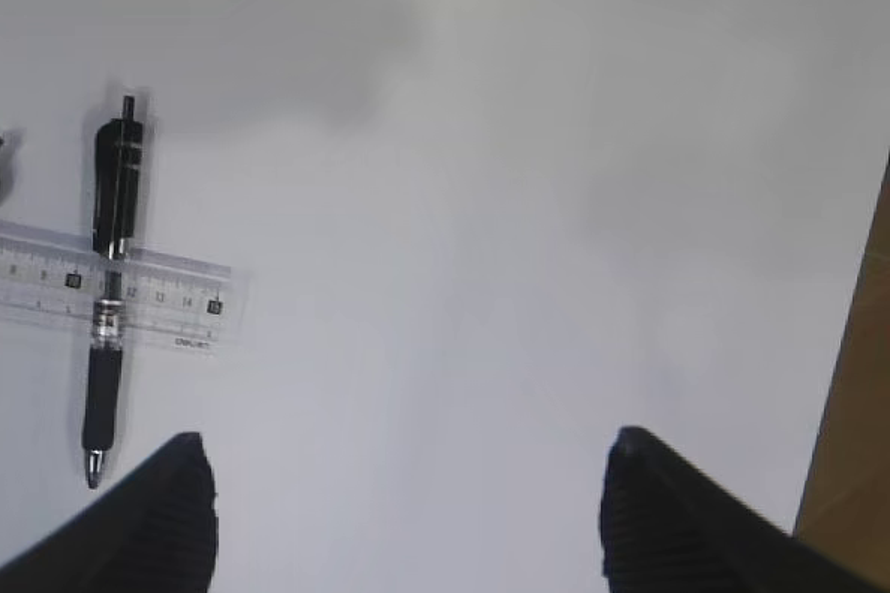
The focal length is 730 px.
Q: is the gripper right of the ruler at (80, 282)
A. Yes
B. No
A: A
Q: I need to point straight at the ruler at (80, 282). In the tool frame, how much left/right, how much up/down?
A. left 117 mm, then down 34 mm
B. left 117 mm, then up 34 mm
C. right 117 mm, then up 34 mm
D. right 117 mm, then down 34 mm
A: A
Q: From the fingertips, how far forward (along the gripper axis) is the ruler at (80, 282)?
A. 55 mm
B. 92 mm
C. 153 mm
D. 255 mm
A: C
